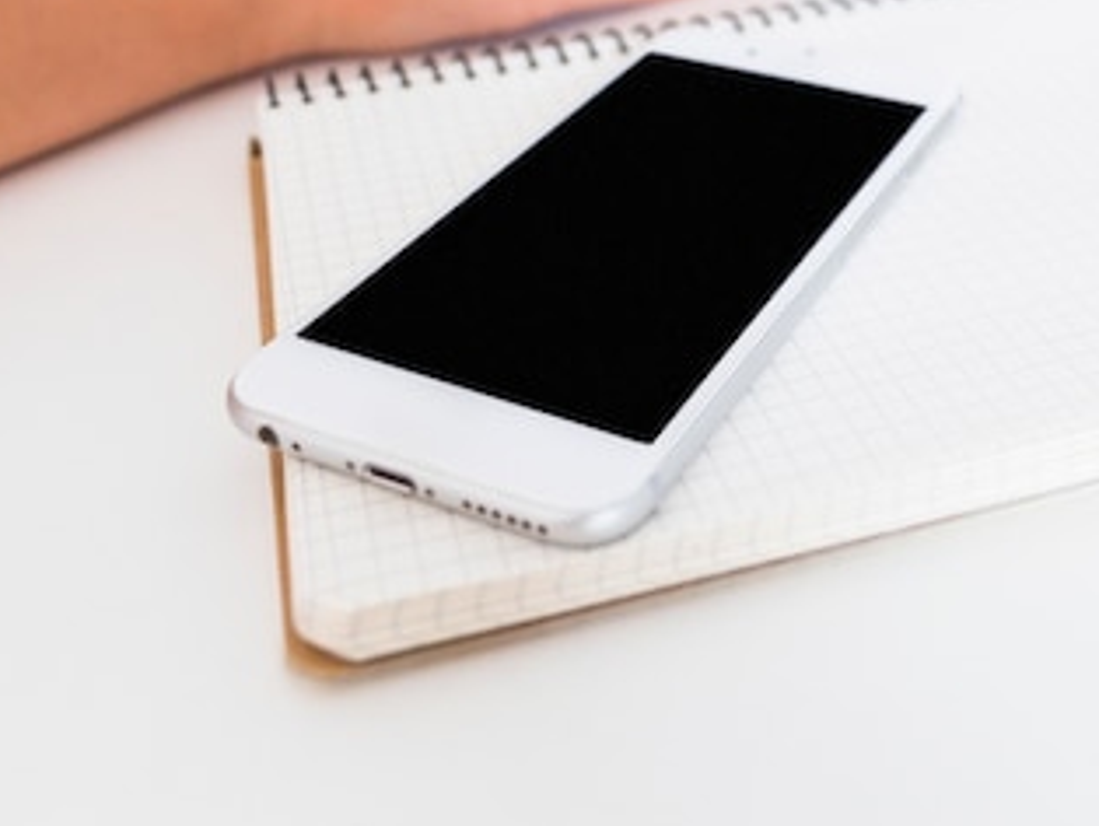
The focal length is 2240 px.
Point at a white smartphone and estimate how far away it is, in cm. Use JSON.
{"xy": [596, 292], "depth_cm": 34.2}
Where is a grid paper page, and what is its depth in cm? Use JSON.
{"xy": [953, 306], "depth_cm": 34.8}
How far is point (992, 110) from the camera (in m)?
0.404
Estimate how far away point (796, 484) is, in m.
0.313
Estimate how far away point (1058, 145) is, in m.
0.391
